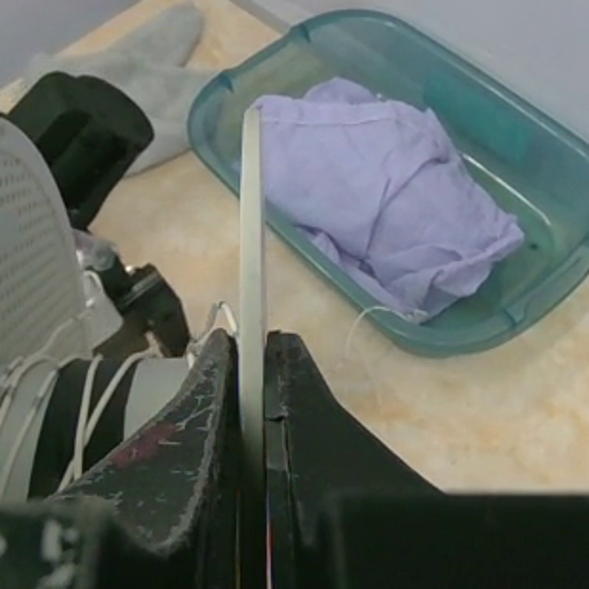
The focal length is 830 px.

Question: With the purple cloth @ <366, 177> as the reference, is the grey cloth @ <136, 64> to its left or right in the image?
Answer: left

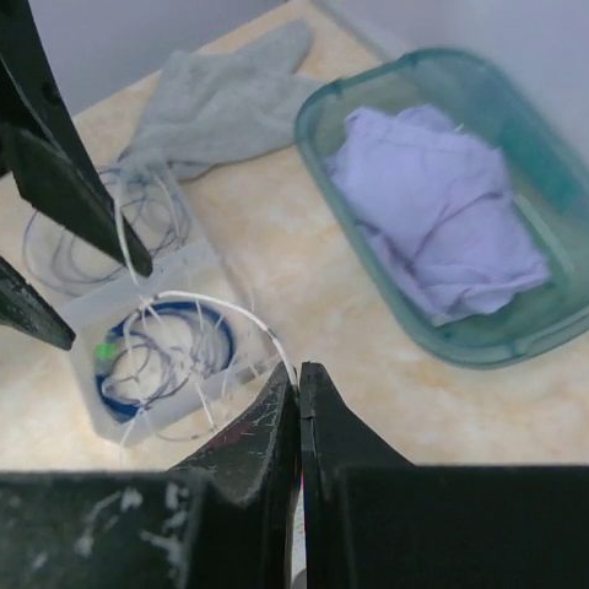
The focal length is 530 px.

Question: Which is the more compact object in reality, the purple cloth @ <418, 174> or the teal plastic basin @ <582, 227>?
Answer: the purple cloth

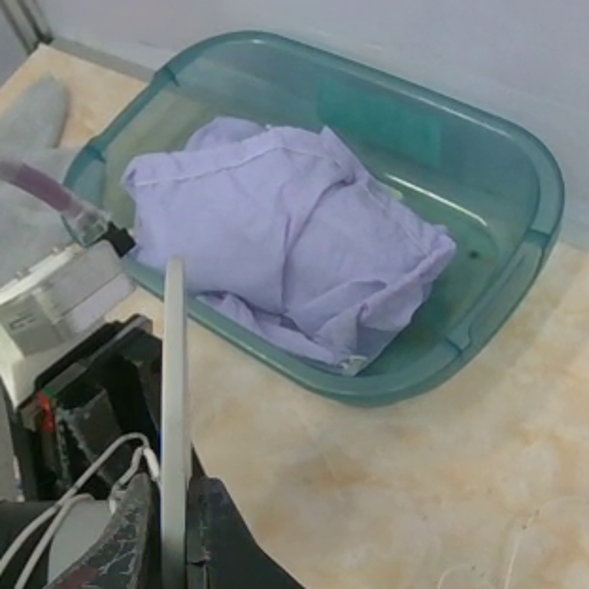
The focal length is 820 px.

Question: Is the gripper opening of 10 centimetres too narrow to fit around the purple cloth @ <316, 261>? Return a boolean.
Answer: true

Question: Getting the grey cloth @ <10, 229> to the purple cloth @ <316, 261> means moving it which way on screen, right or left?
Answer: right

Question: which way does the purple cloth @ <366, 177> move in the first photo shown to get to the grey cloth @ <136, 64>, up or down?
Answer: up

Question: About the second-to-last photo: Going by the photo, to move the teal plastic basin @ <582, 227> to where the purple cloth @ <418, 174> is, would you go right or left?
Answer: left

